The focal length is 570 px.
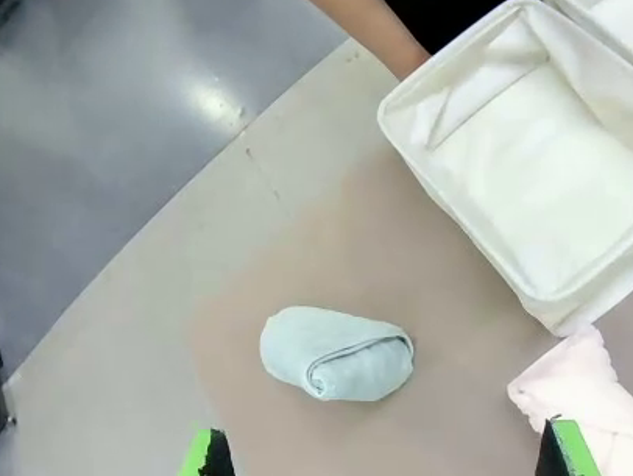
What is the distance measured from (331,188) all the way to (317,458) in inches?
12.99

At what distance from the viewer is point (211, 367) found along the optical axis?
2.361 feet

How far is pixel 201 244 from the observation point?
198.5cm

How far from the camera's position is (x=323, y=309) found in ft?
2.031

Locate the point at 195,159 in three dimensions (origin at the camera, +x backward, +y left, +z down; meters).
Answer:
(-2.178, 0.477, -0.309)

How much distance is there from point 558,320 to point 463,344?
108mm

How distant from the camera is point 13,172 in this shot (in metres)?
2.979

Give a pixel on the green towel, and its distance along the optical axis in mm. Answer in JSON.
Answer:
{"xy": [339, 355], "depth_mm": 522}

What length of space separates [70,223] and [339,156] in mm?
1409

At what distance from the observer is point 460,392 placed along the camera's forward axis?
559 millimetres

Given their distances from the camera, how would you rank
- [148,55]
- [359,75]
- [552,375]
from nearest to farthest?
[552,375]
[359,75]
[148,55]

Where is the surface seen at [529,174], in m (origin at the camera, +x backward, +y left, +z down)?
(-0.588, -0.232, -0.073)

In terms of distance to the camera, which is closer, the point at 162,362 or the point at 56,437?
the point at 162,362

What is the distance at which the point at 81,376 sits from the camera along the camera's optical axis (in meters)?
2.110

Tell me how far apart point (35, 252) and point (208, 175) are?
1159 millimetres

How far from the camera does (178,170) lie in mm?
2209

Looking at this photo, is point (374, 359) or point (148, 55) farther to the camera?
point (148, 55)

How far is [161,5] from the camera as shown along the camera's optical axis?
8.902 feet
